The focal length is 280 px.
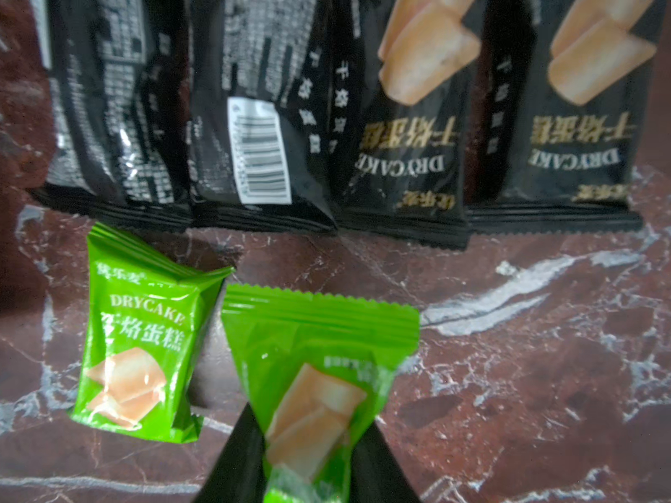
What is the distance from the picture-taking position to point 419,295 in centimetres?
12.4

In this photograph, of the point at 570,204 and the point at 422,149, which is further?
the point at 570,204

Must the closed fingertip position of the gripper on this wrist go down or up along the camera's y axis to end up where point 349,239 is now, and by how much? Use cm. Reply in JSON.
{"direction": "up", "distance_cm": 5.4}

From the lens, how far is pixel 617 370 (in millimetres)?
146

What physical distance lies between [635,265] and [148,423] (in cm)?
20.7

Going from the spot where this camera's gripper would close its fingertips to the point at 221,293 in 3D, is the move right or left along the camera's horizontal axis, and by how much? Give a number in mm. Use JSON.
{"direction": "left", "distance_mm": 37}

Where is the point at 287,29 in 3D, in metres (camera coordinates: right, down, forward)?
(-0.012, -0.051, 0.068)

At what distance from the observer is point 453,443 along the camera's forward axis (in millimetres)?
146

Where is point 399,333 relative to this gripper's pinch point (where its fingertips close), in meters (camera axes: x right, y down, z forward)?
(0.027, -0.030, -0.020)

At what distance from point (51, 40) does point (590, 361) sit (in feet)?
0.73

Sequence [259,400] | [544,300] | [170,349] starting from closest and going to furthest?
[259,400] → [170,349] → [544,300]

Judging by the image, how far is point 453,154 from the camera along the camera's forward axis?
8.7 centimetres

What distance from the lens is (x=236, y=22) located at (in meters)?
0.07

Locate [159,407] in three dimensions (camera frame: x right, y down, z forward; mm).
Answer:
(-67, 55, 101)

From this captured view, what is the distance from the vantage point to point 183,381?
102 millimetres

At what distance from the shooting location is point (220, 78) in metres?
0.07

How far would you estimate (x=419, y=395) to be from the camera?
137mm

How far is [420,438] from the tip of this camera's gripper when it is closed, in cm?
7.8

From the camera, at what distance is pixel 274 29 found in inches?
2.65

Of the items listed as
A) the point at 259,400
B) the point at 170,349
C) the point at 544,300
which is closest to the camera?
the point at 259,400

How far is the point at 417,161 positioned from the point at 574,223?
63 mm

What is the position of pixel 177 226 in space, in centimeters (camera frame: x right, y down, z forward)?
(-5.4, -0.8, 9.0)

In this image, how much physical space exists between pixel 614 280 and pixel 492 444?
0.09m

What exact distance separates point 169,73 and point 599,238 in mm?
171

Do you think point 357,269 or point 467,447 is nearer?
point 357,269

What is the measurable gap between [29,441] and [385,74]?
0.21 meters

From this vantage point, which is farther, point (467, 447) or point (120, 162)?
point (467, 447)
